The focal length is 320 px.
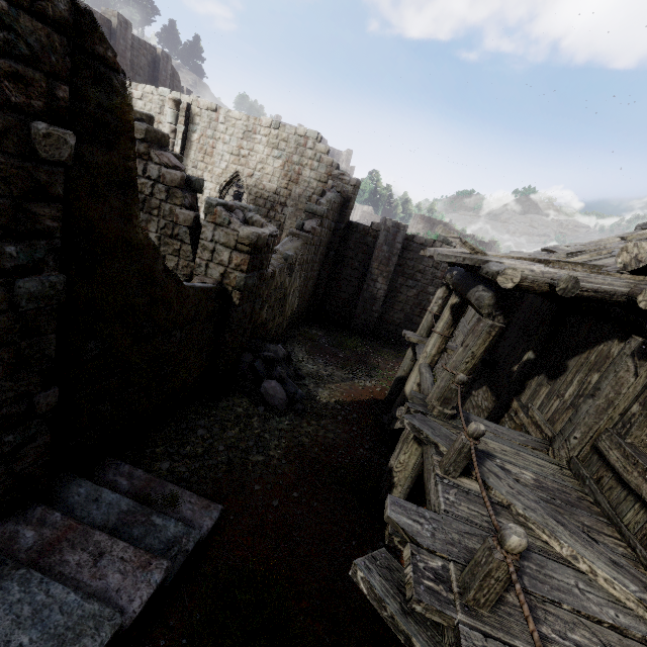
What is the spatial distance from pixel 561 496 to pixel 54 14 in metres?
7.55

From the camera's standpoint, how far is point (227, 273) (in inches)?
304

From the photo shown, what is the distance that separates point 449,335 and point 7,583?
25.7 feet

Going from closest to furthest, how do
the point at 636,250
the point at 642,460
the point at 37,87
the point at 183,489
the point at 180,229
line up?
the point at 37,87 → the point at 642,460 → the point at 636,250 → the point at 183,489 → the point at 180,229

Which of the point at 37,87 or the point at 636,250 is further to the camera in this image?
the point at 636,250

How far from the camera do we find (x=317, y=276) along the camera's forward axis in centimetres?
1681

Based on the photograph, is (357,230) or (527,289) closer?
(527,289)

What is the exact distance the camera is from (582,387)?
560 centimetres

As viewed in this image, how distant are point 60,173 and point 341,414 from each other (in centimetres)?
820

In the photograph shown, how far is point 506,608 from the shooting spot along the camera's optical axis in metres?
2.72

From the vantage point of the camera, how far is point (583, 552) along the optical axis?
335cm

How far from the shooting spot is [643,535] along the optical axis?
3748mm

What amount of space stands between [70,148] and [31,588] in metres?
4.27

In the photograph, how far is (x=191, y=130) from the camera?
17.3 meters

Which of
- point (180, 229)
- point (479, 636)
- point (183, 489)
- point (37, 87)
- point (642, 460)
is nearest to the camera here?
point (479, 636)

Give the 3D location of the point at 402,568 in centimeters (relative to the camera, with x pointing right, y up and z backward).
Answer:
(78, -242, -320)

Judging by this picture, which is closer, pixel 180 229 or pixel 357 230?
pixel 180 229

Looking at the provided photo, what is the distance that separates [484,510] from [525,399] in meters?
4.27

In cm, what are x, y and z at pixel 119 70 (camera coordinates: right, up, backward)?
(-232, 288, -368)

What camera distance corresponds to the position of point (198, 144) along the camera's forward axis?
1738cm

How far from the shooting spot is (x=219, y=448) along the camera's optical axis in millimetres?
6824

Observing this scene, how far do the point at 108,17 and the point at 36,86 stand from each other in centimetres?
2919

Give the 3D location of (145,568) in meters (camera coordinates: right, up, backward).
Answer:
(-2.08, -2.86, -3.77)
